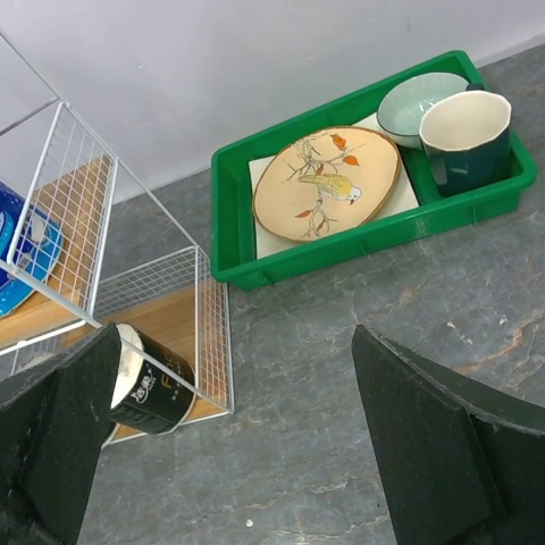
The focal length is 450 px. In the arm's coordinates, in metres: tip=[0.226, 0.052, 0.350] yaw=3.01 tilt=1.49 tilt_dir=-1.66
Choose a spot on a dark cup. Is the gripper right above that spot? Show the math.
Dark cup: at (463, 136)
Going straight down, the gripper lands at: (412, 490)
Offset right in the picture ≈ 0.136 m
Offset up in the picture ≈ 0.305 m
Picture right, in the arm's axes = (cos(yaw), sin(yaw)) = (cos(3.01), sin(3.01)) = (-0.991, 0.131)
Picture up, in the arm's axes = (-sin(yaw), cos(yaw)) = (-0.131, -0.991)
Move = offset right × picture right + offset up × picture up = 0.136 × (-0.991, 0.131) + 0.305 × (-0.131, -0.991) = (-0.175, -0.284) m
Goal = tip + move = (0.226, 0.052) + (-0.175, -0.284) = (0.051, -0.232) m
Length of the move = √((-0.175)² + (-0.284)²) = 0.334 m
Lined up (within 0.02 m)? 0.334 ≥ 0.02, so no
